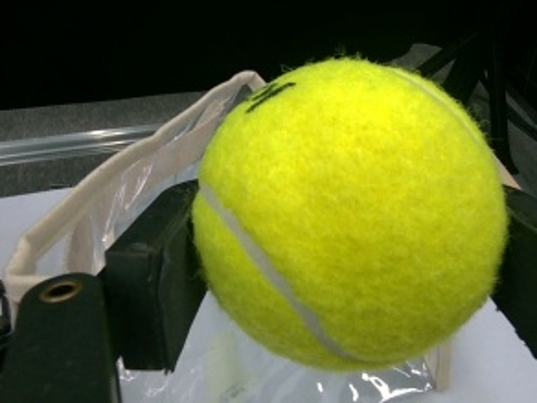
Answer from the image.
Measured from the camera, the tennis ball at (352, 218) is 0.065 m away.
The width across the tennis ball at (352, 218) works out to 0.059 m.
